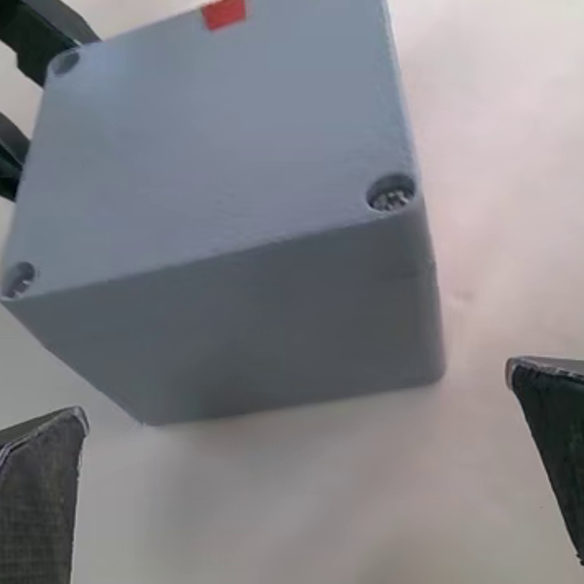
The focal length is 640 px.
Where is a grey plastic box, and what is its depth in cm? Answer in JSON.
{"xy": [221, 257], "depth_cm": 10.3}
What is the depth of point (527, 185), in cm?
16.5
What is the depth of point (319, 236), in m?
0.099
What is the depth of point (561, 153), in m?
0.166
